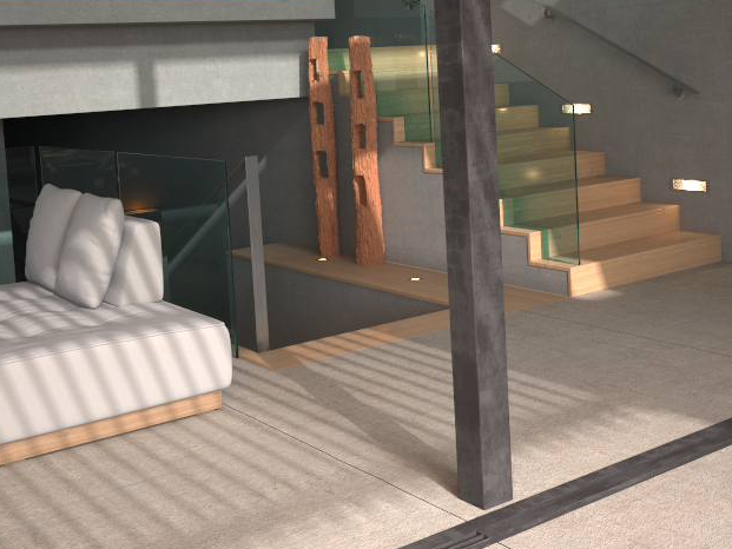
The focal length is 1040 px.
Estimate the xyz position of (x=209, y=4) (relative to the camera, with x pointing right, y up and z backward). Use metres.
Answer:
(-1.08, 1.85, -6.97)

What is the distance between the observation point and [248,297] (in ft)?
26.8

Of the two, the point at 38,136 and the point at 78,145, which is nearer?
the point at 78,145

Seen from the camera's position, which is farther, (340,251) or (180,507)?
(340,251)

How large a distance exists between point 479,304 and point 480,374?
0.22 meters

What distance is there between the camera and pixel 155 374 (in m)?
4.18

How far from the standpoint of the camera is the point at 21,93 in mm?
6616

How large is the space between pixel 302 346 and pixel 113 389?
1.43 metres

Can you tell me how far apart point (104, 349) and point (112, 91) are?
337cm

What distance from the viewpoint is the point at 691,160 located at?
6950mm

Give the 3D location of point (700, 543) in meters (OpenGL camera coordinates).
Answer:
(0.95, -0.76, -3.09)

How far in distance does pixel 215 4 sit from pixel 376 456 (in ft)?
13.7

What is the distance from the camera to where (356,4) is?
7.49 metres

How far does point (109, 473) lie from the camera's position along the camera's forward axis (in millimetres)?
3820

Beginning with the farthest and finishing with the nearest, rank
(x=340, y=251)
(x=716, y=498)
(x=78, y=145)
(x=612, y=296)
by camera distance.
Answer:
(x=78, y=145)
(x=340, y=251)
(x=612, y=296)
(x=716, y=498)

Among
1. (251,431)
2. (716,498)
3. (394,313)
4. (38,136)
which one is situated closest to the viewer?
(716,498)

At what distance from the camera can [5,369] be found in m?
3.84

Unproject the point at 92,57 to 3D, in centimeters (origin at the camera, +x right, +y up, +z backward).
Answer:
(-183, 145, -685)

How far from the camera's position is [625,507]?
3354 mm

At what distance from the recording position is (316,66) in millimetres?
7886

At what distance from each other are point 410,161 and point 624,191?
1.50 meters

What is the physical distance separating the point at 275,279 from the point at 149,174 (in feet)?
7.18

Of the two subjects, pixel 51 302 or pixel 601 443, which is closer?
pixel 601 443
